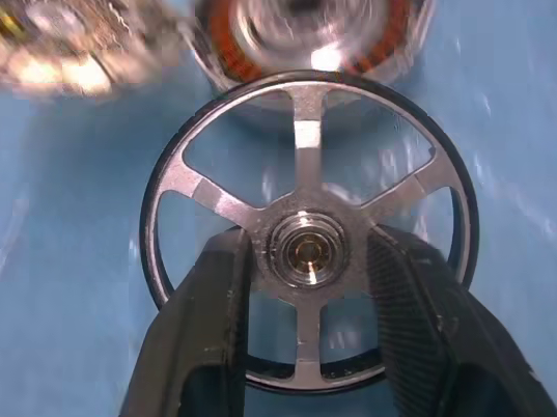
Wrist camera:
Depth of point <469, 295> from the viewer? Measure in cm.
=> 7.2 centimetres
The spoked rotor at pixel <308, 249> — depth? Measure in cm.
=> 9.7 centimetres
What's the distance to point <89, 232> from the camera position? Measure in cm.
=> 16.6 centimetres
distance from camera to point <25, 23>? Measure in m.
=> 0.127 metres
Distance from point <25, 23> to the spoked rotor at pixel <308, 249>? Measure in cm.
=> 11.8 centimetres
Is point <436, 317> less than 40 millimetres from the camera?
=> no
